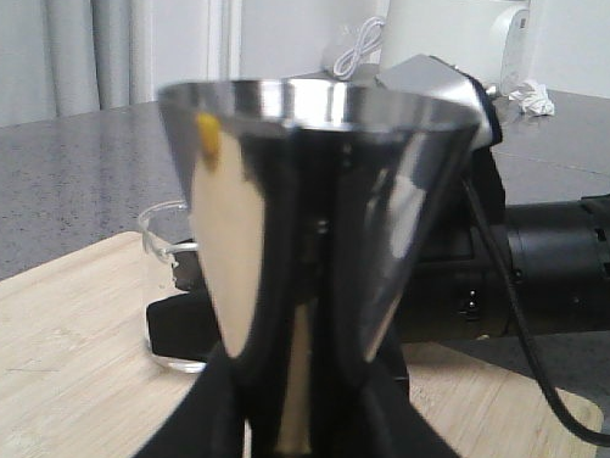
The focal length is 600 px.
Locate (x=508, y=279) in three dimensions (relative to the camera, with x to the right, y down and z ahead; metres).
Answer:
(0.076, 0.019, 0.227)

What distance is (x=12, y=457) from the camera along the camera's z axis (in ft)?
0.669

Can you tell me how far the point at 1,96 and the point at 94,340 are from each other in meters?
0.466

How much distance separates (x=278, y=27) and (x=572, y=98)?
1.778 feet

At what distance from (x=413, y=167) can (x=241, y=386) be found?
0.042m

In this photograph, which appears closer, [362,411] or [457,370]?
[362,411]

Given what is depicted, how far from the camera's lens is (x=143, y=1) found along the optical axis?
2.467 ft

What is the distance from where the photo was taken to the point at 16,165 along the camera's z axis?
0.527m

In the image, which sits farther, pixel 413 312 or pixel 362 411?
pixel 413 312

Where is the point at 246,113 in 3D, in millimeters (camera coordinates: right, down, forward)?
(-10, -20, 104)

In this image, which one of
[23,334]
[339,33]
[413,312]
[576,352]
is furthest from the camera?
[339,33]

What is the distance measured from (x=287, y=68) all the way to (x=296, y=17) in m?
0.086

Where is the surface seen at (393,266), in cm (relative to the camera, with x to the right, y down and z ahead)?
(1.1, 0.5, 7.6)

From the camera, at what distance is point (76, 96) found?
27.86 inches

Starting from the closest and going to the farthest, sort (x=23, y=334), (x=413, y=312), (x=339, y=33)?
1. (x=413, y=312)
2. (x=23, y=334)
3. (x=339, y=33)

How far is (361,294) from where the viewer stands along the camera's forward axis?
75 mm

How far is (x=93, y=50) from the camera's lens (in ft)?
2.340

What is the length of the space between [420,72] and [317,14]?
0.935 m

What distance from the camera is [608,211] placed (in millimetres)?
246

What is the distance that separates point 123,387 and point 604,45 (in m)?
1.093

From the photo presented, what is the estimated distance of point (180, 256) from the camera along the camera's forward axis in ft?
0.815

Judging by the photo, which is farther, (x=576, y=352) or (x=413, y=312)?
(x=576, y=352)

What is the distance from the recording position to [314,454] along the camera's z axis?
8.4 cm
